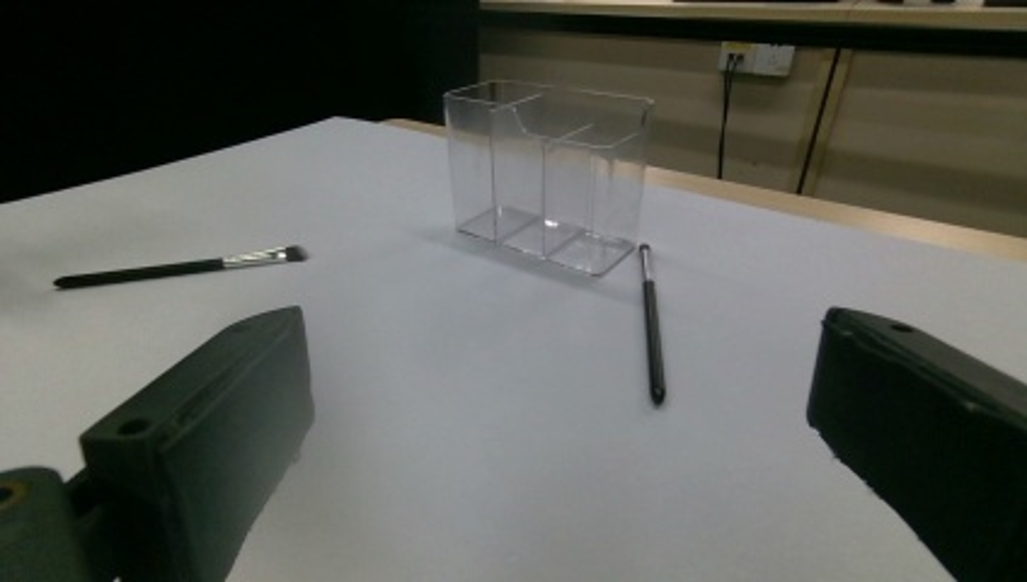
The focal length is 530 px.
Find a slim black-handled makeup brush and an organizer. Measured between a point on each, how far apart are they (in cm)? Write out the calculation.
Slim black-handled makeup brush: pixel (287, 253), depth ≈ 36.8 cm
Organizer: pixel (546, 141), depth ≈ 31.1 cm
Difference in the image plane ≈ 18.8 cm
Depth difference = 36.8 − 31.1 = 5.7 cm
Straight-line distance = √(difference in the image plane² + depth difference²) = √(18.8² + 5.7²) = 19.6 cm
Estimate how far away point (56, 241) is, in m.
0.403
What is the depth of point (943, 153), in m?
1.206
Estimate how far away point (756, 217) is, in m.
0.411
